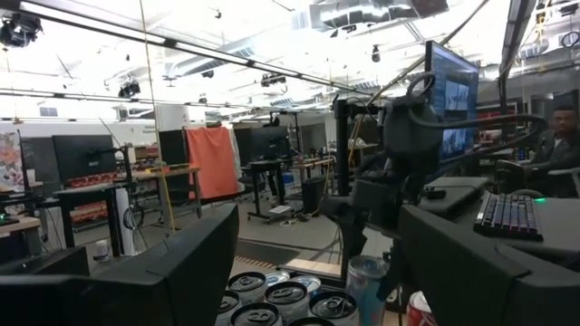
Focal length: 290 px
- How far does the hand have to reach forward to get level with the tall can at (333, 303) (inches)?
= 6.4
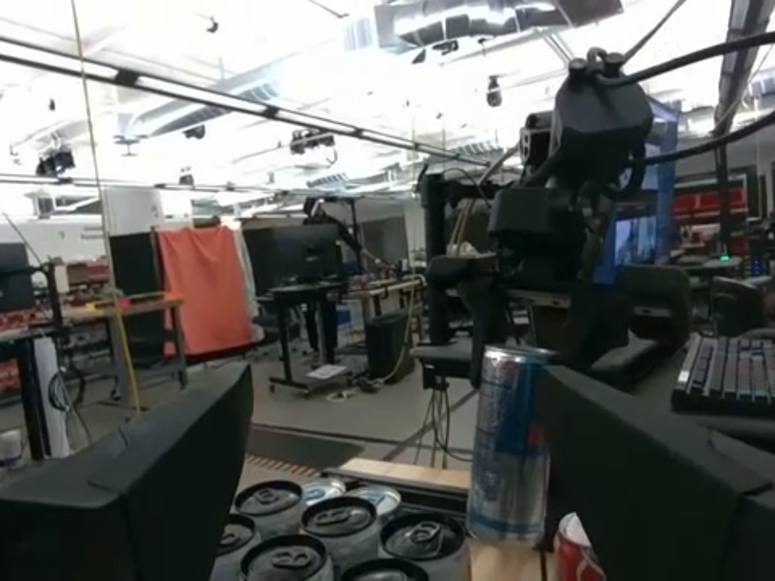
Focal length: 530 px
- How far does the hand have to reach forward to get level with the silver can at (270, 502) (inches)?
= 8.9
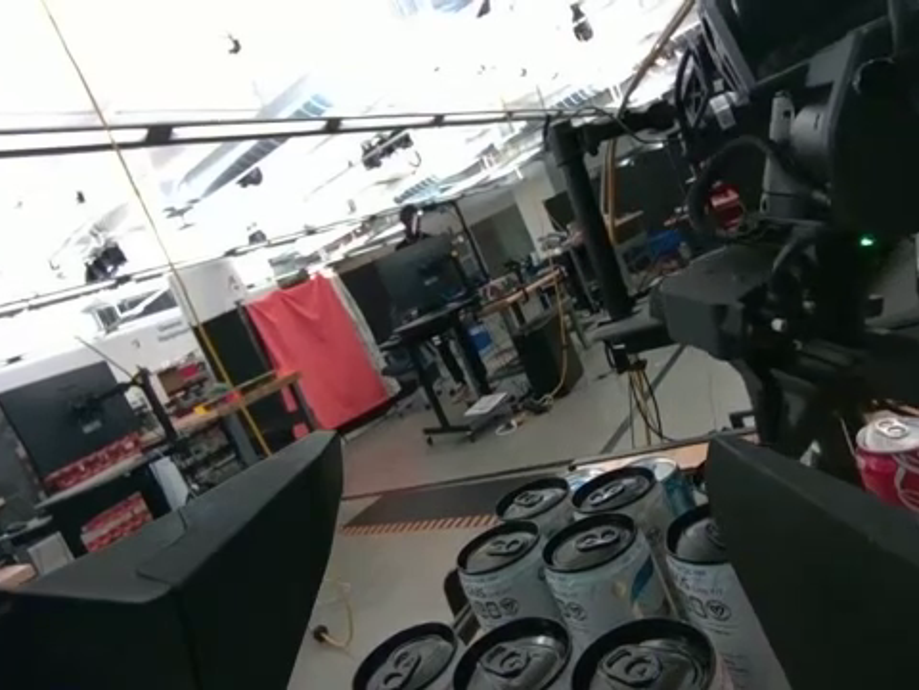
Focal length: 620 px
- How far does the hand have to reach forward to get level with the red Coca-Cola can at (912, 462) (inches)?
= 11.1
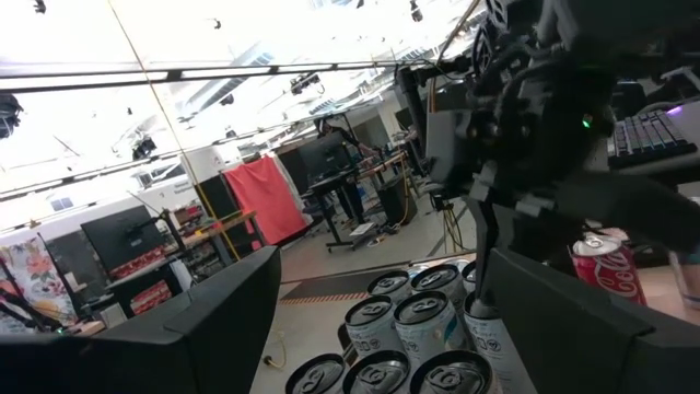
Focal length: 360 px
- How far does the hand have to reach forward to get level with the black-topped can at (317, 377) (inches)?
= 5.0
